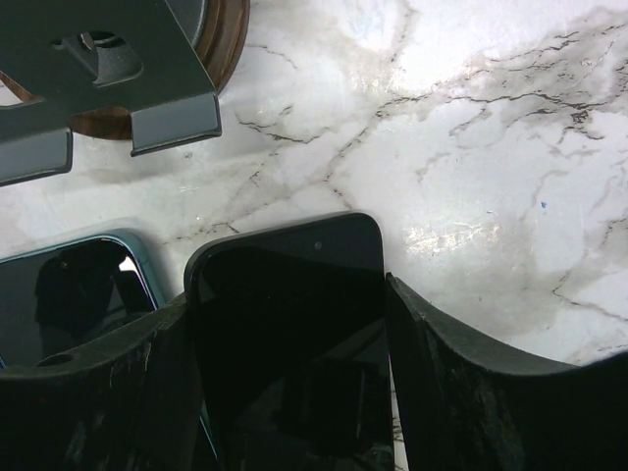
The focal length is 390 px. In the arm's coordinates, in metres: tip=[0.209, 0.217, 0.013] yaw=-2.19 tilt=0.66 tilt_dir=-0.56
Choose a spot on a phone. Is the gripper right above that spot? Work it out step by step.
Phone: pixel (287, 299)
Spot straight below the gripper: (300, 288)
Gap right in the picture ≈ -0.003 m
Gap up in the picture ≈ 0.001 m
Picture right, in the arm's axes = (cos(yaw), sin(yaw)) = (cos(-2.19), sin(-2.19)) = (-0.580, -0.814)
Picture up, in the arm's axes = (-sin(yaw), cos(yaw)) = (0.814, -0.580)
Move = gap right × picture right + gap up × picture up = -0.003 × (-0.580, -0.814) + 0.001 × (0.814, -0.580) = (0.003, 0.002) m
Goal = tip + move = (0.209, 0.217) + (0.003, 0.002) = (0.212, 0.219) m
Length of the move = √(0.003² + 0.002²) = 0.004 m
Lined up (within 0.02 m)? 0.004 < 0.02, so yes
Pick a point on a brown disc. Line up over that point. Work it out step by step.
Brown disc: pixel (223, 34)
Spot straight below the gripper: (300, 288)
Gap right in the picture ≈ -0.023 m
Gap up in the picture ≈ 0.089 m
Picture right, in the arm's axes = (cos(yaw), sin(yaw)) = (cos(-2.19), sin(-2.19)) = (-0.580, -0.814)
Picture up, in the arm's axes = (-sin(yaw), cos(yaw)) = (0.814, -0.580)
Move = gap right × picture right + gap up × picture up = -0.023 × (-0.580, -0.814) + 0.089 × (0.814, -0.580) = (0.086, -0.033) m
Goal = tip + move = (0.209, 0.217) + (0.086, -0.033) = (0.295, 0.184) m
Length of the move = √(0.086² + (-0.033)²) = 0.092 m
Lined up before the move (within 0.02 m)? 0.092 ≥ 0.02, so no
